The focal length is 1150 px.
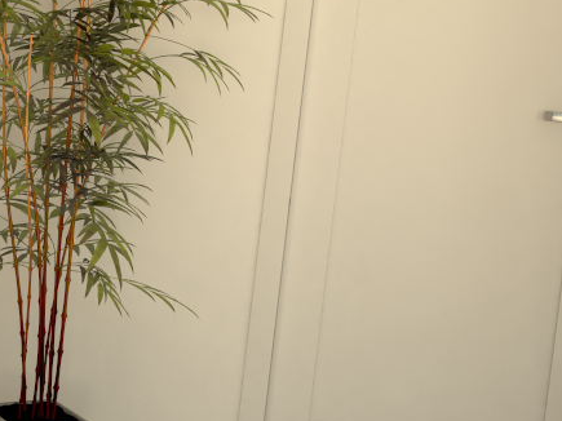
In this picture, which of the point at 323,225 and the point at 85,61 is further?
the point at 323,225

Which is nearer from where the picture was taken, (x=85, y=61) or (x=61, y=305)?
(x=85, y=61)

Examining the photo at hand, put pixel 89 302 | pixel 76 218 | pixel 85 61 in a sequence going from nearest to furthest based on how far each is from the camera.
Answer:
pixel 85 61 → pixel 76 218 → pixel 89 302

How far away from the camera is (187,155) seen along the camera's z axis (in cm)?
296

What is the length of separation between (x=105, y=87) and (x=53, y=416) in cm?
79

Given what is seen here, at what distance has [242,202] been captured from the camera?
2.96 metres

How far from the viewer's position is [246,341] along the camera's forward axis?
9.82 feet

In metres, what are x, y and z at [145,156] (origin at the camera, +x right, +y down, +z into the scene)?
(-0.32, -0.12, 2.65)

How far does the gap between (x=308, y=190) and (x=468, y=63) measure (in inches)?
20.5

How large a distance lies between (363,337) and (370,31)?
791 millimetres

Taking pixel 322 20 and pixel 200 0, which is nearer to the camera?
pixel 200 0

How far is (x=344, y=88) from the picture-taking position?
2942 millimetres

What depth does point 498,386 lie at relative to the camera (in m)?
2.99

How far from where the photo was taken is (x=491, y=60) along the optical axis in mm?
2915

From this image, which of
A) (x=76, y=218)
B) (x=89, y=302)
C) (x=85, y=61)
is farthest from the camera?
(x=89, y=302)

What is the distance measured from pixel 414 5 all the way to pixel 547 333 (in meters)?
0.90

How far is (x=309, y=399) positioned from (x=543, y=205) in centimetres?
78

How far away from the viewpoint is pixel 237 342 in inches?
118

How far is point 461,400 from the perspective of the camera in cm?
300

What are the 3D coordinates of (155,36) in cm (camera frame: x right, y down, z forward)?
(-29, -41, 267)

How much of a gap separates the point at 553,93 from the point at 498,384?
753 millimetres

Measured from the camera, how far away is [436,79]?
2.93 metres

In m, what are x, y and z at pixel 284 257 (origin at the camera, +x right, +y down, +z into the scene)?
(0.01, 0.12, 3.00)
